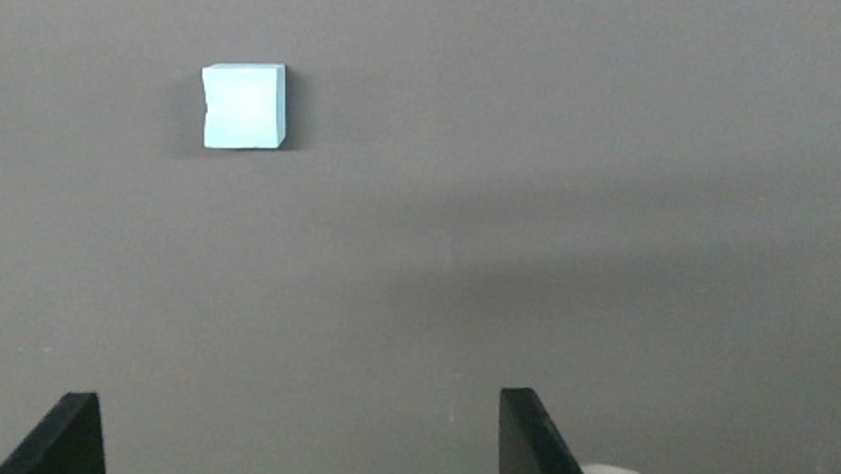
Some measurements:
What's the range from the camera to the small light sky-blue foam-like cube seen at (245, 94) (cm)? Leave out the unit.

53.6

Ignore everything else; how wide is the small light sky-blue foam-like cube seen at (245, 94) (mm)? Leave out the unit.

60

